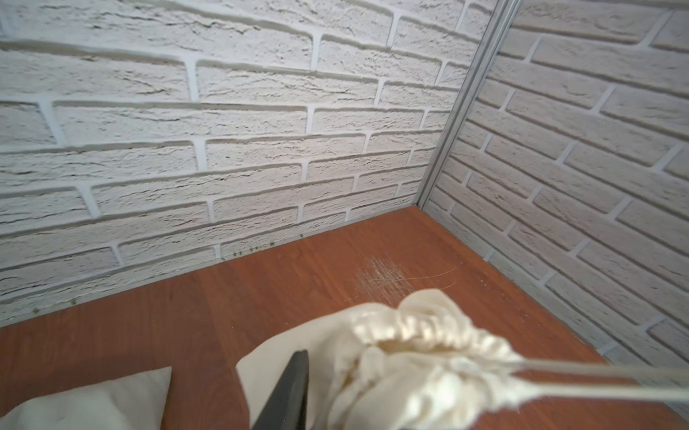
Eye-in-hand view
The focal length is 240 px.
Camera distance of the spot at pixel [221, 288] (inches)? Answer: 16.2 in
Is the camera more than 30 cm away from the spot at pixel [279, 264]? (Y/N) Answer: Y
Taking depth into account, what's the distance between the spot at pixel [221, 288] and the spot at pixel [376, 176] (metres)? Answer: 0.418 m
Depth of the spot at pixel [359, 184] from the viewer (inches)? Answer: 23.4 in
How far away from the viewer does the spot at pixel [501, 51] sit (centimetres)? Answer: 52.4 cm
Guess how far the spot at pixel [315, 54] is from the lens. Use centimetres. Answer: 36.7 cm
